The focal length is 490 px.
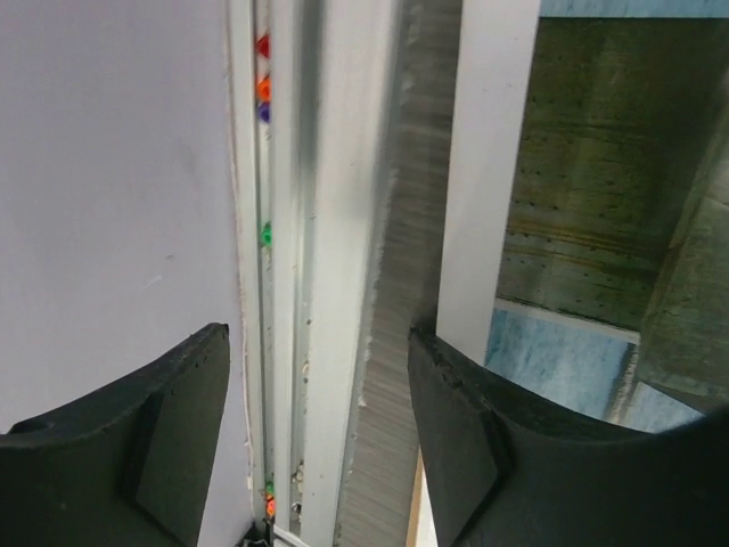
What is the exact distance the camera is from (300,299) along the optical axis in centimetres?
19.2

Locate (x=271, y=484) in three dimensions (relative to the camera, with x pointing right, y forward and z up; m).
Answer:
(-0.063, 0.325, -0.142)

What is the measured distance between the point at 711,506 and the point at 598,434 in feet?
0.10

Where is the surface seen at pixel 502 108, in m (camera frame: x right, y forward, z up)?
(0.027, 0.100, 0.033)

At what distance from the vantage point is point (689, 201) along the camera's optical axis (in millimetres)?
114

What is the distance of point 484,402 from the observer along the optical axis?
0.09 m

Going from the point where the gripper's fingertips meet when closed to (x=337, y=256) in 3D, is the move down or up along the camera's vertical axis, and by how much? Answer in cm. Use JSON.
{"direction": "up", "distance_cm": 2.4}

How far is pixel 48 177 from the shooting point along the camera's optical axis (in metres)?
0.14

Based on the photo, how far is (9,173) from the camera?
0.407ft

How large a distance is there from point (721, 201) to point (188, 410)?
0.404 ft

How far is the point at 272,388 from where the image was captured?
0.26m

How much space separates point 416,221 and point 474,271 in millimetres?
22

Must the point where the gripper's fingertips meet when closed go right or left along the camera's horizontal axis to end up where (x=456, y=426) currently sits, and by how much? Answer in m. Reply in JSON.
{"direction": "right", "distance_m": 0.032}

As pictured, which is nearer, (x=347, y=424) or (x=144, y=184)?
(x=144, y=184)

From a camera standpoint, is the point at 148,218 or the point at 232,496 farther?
the point at 232,496

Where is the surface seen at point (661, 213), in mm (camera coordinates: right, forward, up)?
(68, 117, 14)

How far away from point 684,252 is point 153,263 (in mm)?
172

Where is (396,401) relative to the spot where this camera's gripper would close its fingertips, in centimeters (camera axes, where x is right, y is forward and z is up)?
(2.5, 2.1, -2.5)

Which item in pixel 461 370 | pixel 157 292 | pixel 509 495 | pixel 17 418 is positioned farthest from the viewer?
pixel 157 292

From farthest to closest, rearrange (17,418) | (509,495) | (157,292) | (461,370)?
(157,292) > (17,418) > (461,370) > (509,495)

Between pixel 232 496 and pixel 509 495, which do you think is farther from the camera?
pixel 232 496

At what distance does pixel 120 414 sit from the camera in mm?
77

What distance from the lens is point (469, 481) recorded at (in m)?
0.09

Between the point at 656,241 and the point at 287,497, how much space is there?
23.9cm

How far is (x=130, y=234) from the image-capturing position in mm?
173

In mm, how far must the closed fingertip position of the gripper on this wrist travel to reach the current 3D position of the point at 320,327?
37

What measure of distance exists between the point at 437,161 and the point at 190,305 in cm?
14.6
